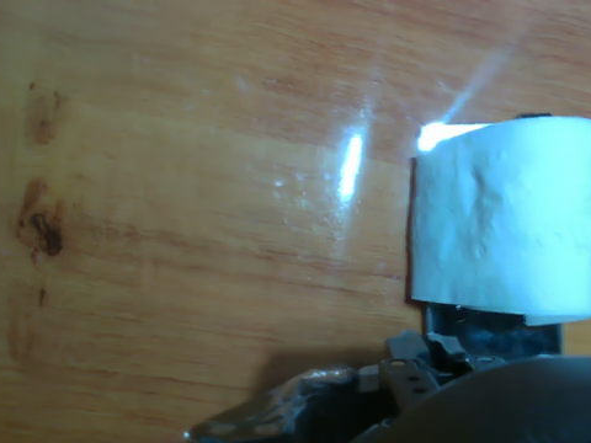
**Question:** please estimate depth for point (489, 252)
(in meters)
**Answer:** 0.315 meters

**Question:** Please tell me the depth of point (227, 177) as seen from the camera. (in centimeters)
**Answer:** 41.7 centimeters

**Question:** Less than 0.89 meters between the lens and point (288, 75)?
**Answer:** Yes

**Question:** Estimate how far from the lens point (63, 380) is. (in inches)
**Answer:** 16.4 inches

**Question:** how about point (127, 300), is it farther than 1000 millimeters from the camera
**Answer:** No

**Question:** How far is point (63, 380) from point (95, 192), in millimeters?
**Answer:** 139 millimeters

